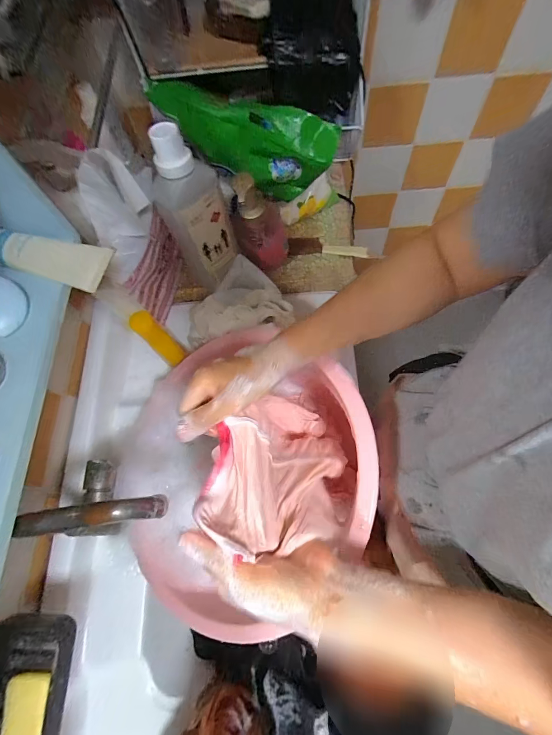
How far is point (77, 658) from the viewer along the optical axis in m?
0.476

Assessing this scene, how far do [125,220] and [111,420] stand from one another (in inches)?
13.53

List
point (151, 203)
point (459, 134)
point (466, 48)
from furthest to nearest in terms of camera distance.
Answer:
point (459, 134), point (466, 48), point (151, 203)

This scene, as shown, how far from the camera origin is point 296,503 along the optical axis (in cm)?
33.1

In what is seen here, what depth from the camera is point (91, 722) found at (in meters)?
0.450

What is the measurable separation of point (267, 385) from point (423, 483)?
8.95 inches

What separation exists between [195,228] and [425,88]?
0.842 metres

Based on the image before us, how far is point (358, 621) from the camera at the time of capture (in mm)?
262

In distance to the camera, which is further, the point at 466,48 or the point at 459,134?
the point at 459,134

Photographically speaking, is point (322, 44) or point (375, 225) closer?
point (322, 44)

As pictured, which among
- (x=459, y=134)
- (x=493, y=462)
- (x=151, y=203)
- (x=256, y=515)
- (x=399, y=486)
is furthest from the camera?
(x=459, y=134)

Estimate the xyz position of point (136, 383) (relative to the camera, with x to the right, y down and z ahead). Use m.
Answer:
(-0.268, 0.034, 0.645)

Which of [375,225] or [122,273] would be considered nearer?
[122,273]

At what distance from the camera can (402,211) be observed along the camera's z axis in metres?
1.172

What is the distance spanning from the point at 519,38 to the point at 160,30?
0.825m

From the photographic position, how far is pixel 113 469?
50.9 cm

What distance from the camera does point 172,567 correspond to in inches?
18.28

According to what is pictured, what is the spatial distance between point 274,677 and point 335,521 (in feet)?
0.708

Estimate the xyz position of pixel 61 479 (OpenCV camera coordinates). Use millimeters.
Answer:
(-346, 184, 538)

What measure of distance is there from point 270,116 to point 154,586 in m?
0.711

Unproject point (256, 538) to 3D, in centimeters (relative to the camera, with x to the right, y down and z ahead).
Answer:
(-1.6, 14.9, 27.5)

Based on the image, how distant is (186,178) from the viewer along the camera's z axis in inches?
18.18

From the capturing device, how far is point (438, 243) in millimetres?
332
